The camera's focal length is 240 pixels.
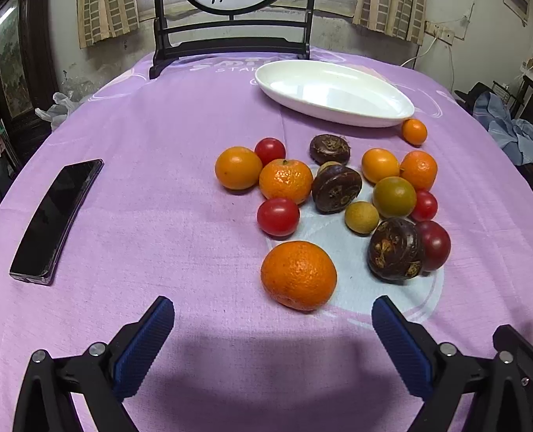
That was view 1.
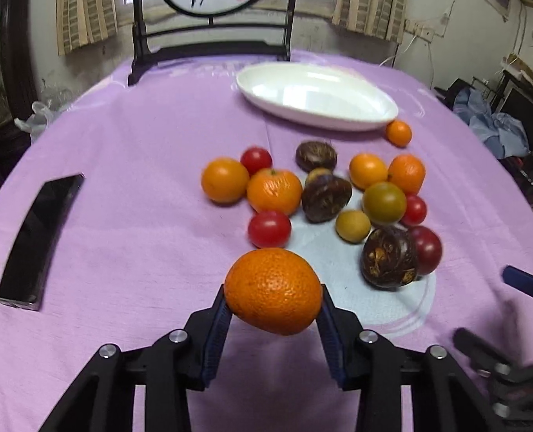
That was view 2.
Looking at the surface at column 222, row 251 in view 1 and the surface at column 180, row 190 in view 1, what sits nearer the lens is the surface at column 222, row 251 in view 1.
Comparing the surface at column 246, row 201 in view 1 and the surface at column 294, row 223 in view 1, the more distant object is the surface at column 246, row 201 in view 1.
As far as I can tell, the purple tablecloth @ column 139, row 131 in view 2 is twenty-seven centimetres from the camera.
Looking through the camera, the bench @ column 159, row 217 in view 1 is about nineteen centimetres away.
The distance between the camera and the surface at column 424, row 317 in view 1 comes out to thirteen centimetres.
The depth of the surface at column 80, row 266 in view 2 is fifteen centimetres.
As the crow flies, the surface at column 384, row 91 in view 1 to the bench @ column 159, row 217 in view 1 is forty-two centimetres.
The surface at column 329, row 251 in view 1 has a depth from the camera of seventeen centimetres.
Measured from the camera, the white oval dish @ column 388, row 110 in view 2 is thirty-two centimetres away.
